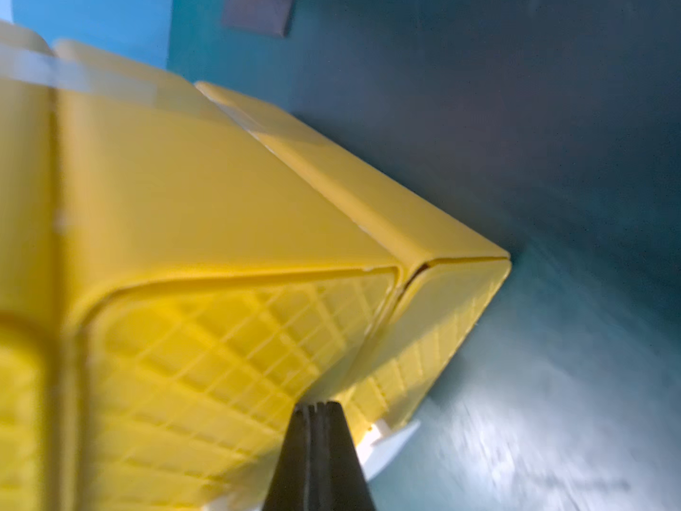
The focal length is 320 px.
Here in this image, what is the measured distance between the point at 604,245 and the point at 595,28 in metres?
0.074

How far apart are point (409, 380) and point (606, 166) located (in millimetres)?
103

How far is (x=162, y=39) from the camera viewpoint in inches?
19.60

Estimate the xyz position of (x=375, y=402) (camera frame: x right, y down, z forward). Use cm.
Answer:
(1.3, 5.4, 13.1)

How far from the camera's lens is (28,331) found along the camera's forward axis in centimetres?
4.1

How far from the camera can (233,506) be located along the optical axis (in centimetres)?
10.5

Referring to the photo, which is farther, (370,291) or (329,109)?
(329,109)

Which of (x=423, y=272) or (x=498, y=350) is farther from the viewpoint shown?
(x=498, y=350)

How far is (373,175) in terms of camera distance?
0.164m

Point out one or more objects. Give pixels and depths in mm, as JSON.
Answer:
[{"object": "white handle", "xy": [389, 439], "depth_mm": 156}]

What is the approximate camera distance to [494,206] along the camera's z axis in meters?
0.151

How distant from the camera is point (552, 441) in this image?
0.138m

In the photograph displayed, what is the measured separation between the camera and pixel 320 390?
0.097m

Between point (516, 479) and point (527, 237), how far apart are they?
3.73 inches

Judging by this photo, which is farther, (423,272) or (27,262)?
(423,272)

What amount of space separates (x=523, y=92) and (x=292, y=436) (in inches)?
5.93

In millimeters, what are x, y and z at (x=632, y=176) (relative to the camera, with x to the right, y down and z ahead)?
(98, -25, 121)

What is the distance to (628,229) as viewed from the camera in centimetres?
12.2
